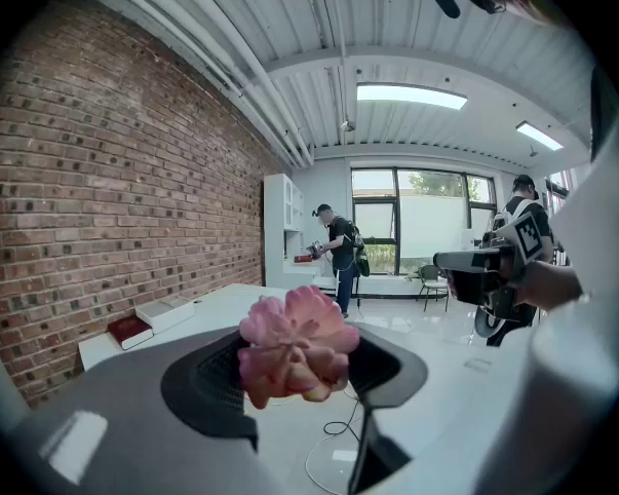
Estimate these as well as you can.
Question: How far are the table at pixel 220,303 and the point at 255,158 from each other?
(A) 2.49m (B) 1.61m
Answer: (B) 1.61m

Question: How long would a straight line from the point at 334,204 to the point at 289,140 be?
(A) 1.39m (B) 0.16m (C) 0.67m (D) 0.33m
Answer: (A) 1.39m

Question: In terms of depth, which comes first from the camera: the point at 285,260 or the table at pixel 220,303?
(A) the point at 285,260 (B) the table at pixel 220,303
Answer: (B) the table at pixel 220,303

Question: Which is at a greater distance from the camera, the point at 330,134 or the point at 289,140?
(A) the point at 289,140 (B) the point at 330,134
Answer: (B) the point at 330,134

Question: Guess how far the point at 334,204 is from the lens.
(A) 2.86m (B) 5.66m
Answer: (A) 2.86m

